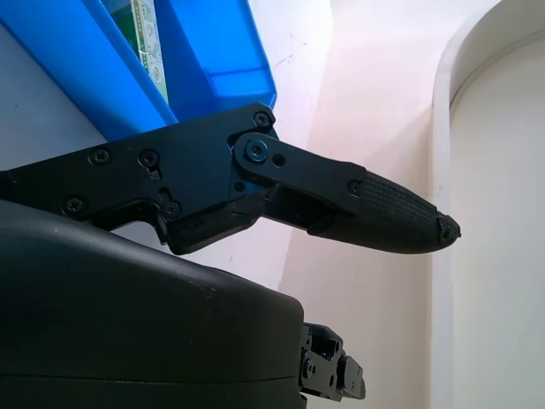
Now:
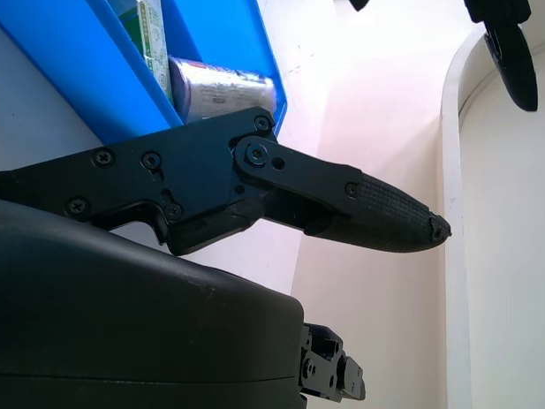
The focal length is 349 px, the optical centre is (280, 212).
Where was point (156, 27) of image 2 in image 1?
[150, 23]
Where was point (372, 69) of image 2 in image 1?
[365, 57]
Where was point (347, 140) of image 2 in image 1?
[340, 129]
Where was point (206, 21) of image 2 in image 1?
[196, 14]
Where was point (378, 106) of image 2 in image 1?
[371, 95]
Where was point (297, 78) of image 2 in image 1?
[289, 67]
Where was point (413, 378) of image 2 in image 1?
[404, 361]
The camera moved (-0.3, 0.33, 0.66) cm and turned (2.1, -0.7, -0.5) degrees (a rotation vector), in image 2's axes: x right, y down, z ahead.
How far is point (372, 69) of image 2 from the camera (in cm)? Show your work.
Match in image 1: (365, 57)
Lens distortion: small
Corrected for the turn = (365, 57) rotated by (-2.1, 0.7, 0.5) degrees = (369, 72)
Shift in x = 369 - 372 = -3 px, too small to triangulate
Depth: about 66.2 cm
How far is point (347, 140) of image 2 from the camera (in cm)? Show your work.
Match in image 1: (340, 129)
Lens distortion: small
Corrected for the turn = (340, 129) rotated by (-2.1, 0.7, 0.5) degrees = (345, 143)
Shift in y = 143 - 140 = 3 px, too small to triangulate
Depth: about 61.4 cm
